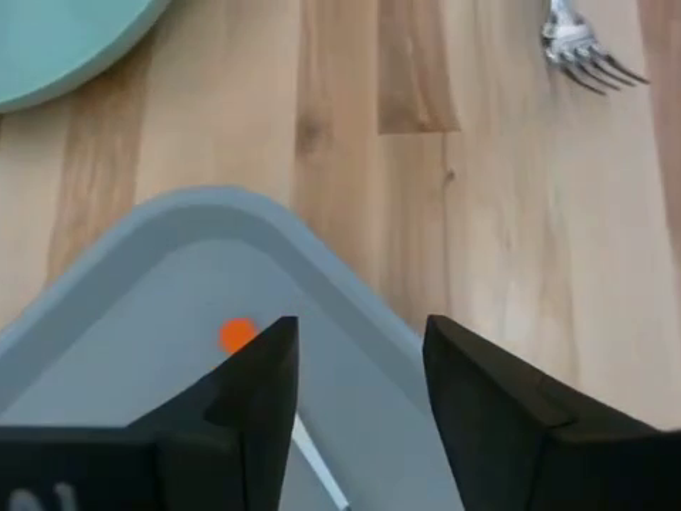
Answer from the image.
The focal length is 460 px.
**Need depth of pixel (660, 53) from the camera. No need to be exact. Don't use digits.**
Twenty-four centimetres.

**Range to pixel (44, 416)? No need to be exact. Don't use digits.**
Twenty-two centimetres.

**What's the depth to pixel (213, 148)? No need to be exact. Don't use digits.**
Twenty-five centimetres.

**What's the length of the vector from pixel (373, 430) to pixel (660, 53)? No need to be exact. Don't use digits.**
Twenty-three centimetres.

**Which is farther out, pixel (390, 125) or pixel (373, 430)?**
Pixel (390, 125).

